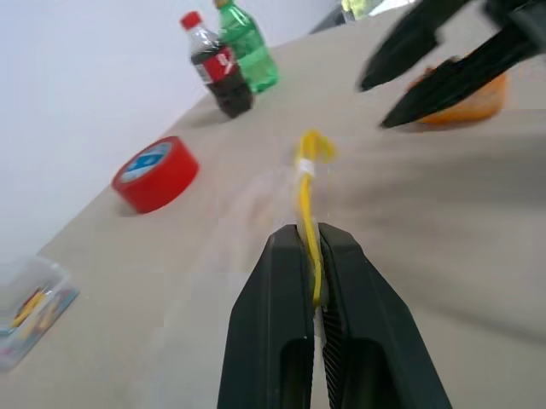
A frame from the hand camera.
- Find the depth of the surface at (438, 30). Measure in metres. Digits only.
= 0.183
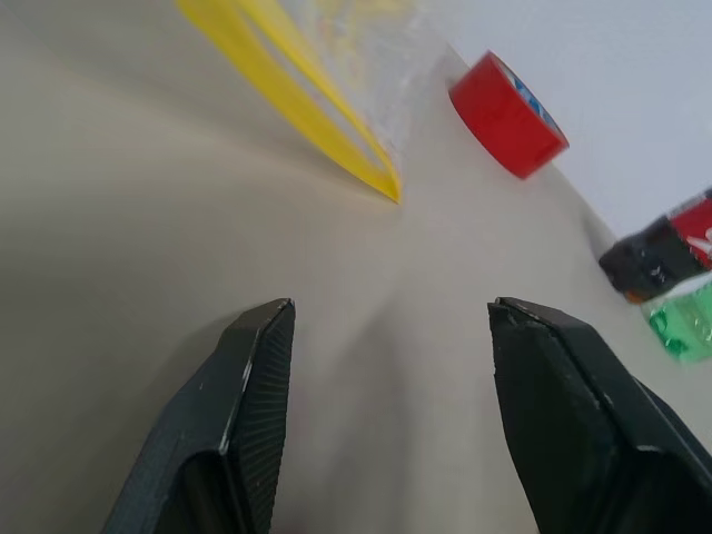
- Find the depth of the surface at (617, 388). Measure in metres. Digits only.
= 0.061
